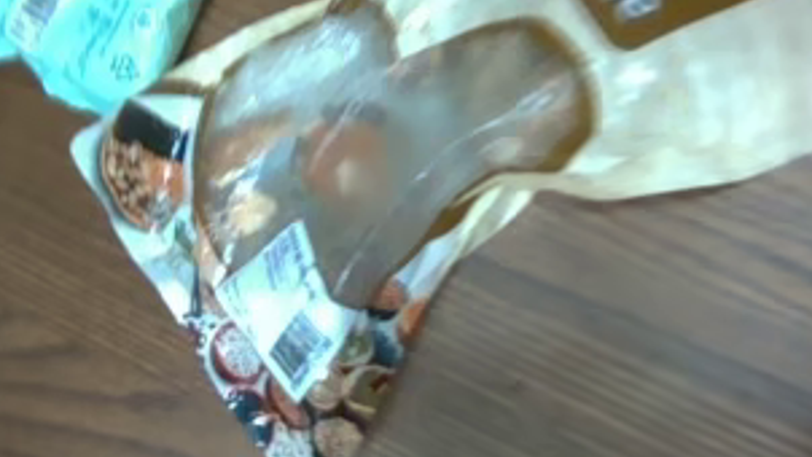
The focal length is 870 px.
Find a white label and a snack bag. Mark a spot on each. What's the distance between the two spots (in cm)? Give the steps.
White label: at (280, 307), depth ≈ 26.9 cm
Snack bag: at (579, 44), depth ≈ 23.0 cm
Difference in the image plane ≈ 10.8 cm
Depth difference = 26.9 - 23.0 = 3.9 cm
Total distance = √(difference in the image plane² + depth difference²) = √(10.8² + 3.9²) = 11.5 cm
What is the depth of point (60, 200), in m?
0.34
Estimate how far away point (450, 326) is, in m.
0.29
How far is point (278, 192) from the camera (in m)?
0.28
